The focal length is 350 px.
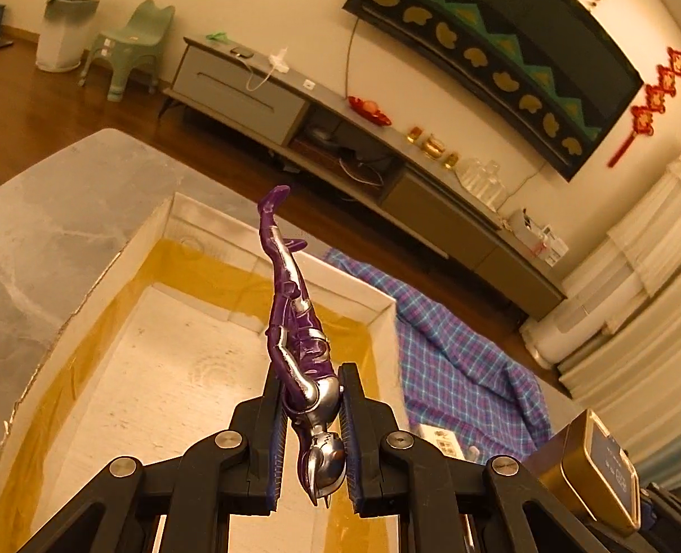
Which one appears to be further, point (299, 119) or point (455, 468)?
point (299, 119)

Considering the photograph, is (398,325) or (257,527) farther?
(398,325)

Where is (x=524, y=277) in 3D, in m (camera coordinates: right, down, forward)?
(0.945, 0.000, 1.610)

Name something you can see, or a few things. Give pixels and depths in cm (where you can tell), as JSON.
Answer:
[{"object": "grey marbled table", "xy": [5, 271]}, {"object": "open white foam box", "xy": [374, 304], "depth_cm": 31.4}]

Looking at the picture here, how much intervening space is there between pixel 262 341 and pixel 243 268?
9.2 cm

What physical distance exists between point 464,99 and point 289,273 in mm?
1742

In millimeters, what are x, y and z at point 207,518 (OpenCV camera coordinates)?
(-24, 45, 49)

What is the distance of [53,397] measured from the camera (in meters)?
0.14

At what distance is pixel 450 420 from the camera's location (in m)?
0.43

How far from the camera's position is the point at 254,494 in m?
0.06

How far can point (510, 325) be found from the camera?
6.340ft

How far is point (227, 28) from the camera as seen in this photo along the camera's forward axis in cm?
135.3

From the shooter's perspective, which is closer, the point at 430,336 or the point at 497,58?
the point at 430,336

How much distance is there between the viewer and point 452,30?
1204 millimetres

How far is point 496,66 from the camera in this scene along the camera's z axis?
126.6 centimetres

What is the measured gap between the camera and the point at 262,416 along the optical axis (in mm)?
86

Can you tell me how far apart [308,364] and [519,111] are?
1.75 m

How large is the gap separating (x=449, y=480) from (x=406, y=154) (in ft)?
4.88
